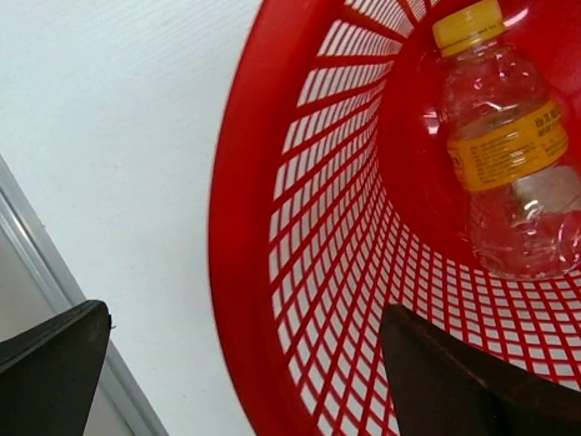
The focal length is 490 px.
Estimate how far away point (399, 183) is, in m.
0.307
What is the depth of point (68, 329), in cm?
12.1
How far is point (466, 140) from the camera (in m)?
0.253
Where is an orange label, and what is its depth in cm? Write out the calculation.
Location: (516, 150)
Opposite edges: (502, 127), (522, 177)
Apparent size = sqrt((522 - 502)**2 + (177 - 127)**2) = 54 px
Actual size ~ 2.8 cm
Depth = focal length * actual size / apparent size = 490 * 2.8 / 54 = 25.4 cm
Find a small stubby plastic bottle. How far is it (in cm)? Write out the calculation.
Location: (534, 204)
Opposite edges: (460, 11), (555, 278)
Apparent size = sqrt((555 - 460)**2 + (278 - 11)**2) = 283 px
Actual size ~ 15.6 cm
Depth = focal length * actual size / apparent size = 490 * 15.6 / 283 = 27.0 cm
